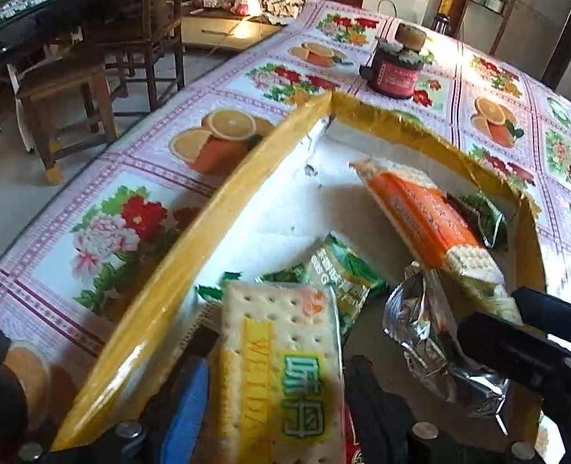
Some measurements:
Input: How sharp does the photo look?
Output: Somewhat soft and grainy
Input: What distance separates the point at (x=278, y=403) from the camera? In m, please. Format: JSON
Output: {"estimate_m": 0.097}
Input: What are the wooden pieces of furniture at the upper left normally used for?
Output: They are normally used for sitting on.
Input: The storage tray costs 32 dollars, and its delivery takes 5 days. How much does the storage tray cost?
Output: The storage tray costs 32 dollars.
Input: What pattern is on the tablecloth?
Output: Flowers and fruit
